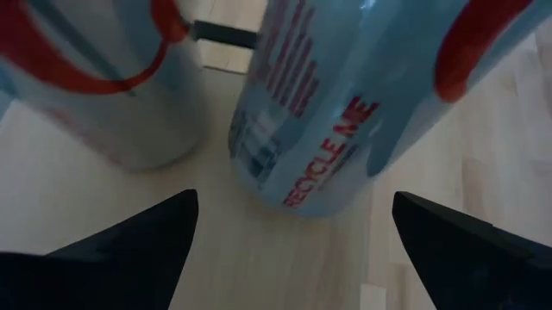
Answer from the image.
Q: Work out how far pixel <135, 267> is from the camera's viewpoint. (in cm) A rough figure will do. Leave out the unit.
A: 7
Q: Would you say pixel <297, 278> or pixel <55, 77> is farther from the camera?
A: pixel <297, 278>
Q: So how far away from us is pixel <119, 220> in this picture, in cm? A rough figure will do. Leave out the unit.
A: 13
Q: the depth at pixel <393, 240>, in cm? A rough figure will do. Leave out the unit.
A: 29
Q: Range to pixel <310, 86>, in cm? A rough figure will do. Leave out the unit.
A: 7
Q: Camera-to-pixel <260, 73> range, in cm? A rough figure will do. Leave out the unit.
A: 9
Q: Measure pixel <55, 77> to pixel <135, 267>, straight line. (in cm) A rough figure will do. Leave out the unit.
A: 5
